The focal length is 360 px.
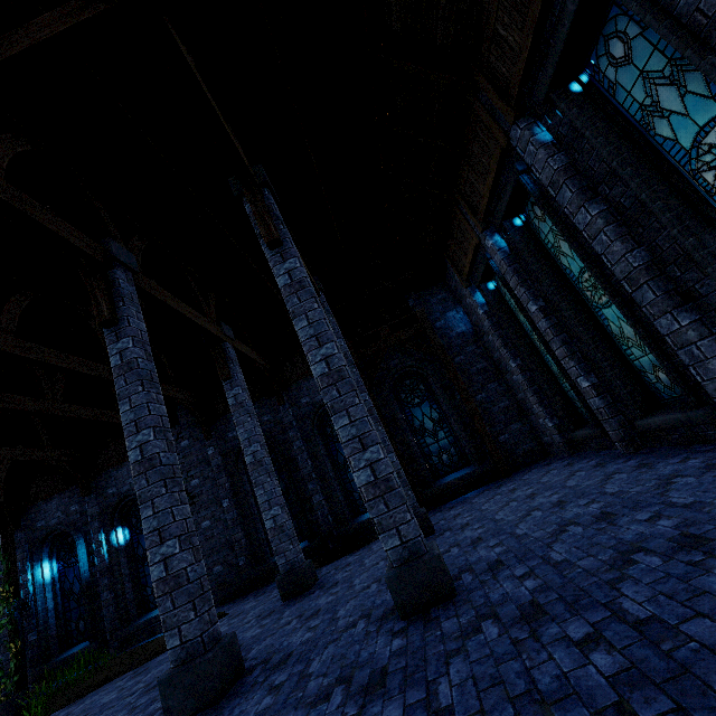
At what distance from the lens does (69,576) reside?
1312 cm

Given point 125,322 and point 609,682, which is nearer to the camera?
point 609,682

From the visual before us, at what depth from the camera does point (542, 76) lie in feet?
17.0

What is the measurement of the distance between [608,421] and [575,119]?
5.56 m

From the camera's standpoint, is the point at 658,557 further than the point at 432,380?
No

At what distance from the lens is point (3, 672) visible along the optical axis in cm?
870

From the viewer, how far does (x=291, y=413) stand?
1305cm

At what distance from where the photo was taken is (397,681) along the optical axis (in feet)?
9.87

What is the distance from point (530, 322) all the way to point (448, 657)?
25.3 ft

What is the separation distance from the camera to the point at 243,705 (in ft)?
12.7

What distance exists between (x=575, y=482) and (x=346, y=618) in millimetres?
4786

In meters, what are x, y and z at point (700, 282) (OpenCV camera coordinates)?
(4.28, -0.94, 4.47)

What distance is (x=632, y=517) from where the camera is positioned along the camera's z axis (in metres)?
4.11

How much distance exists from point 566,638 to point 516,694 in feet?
1.96

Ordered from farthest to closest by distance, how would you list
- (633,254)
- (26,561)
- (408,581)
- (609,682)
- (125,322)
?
1. (26,561)
2. (125,322)
3. (633,254)
4. (408,581)
5. (609,682)

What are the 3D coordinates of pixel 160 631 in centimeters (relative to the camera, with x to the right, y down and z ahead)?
(-649, 898, 1176)

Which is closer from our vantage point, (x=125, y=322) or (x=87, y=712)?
(x=125, y=322)

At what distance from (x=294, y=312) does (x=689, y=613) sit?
5082mm

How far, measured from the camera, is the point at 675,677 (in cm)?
190

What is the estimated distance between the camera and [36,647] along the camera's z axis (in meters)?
12.2

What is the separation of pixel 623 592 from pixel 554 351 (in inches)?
241

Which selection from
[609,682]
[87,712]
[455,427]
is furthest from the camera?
[455,427]

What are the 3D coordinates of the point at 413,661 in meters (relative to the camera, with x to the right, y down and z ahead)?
(0.50, 2.72, 3.21)
